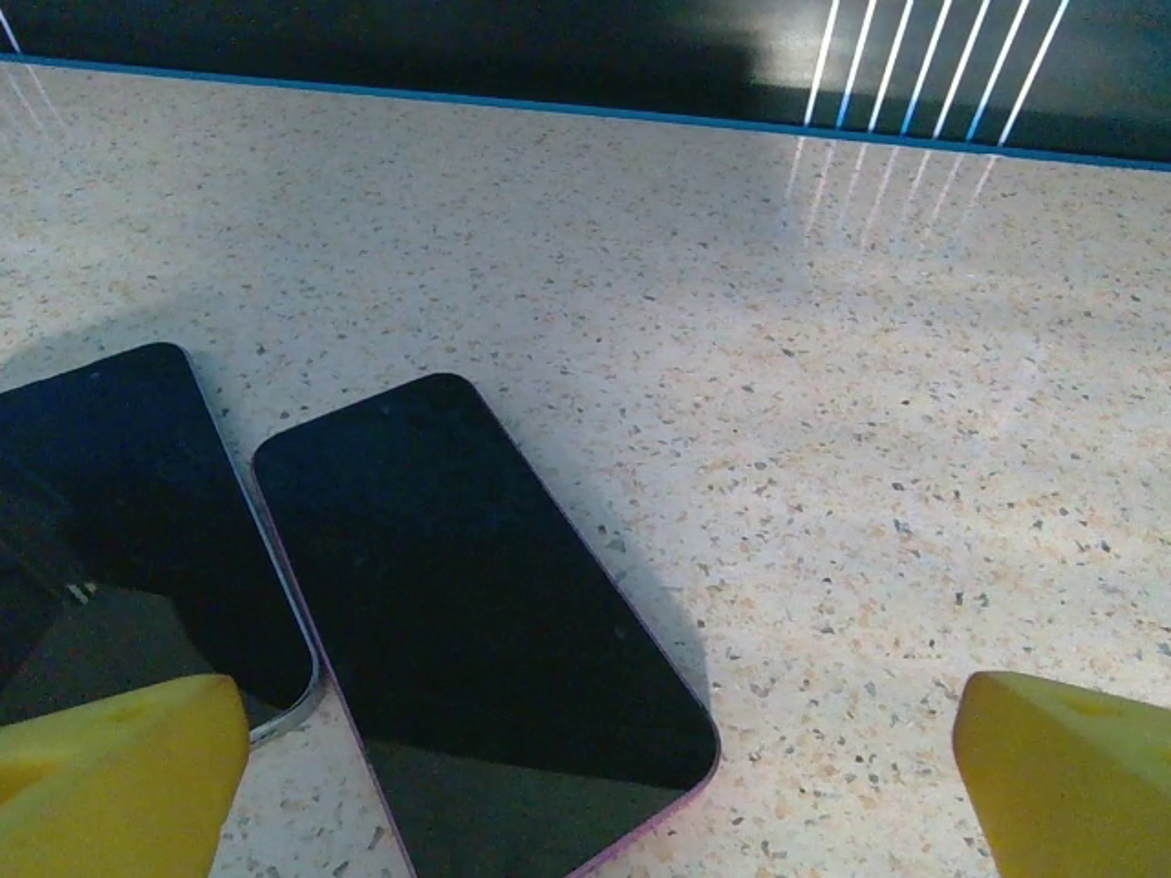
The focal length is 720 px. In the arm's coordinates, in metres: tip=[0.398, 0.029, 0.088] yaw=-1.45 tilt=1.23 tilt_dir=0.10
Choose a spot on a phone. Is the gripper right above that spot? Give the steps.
Phone: at (531, 727)
Going straight down, the gripper lands at: (582, 859)
Offset right in the image: about -0.012 m
Offset up in the image: about 0.027 m
Image right, in the arm's axes = (cos(yaw), sin(yaw)) = (cos(-1.45), sin(-1.45)) = (0.121, -0.993)
Image up, in the arm's axes = (-sin(yaw), cos(yaw)) = (0.993, 0.121)
Move = offset right * image right + offset up * image up = -0.012 * (0.121, -0.993) + 0.027 * (0.993, 0.121) = (0.025, 0.015) m
Target = tip + move = (0.398, 0.029) + (0.025, 0.015) = (0.423, 0.044) m
Length of the move = sqrt(0.025^2 + 0.015^2) = 0.029 m
Lined up (within 0.02 m)? 0.029 >= 0.02, so no
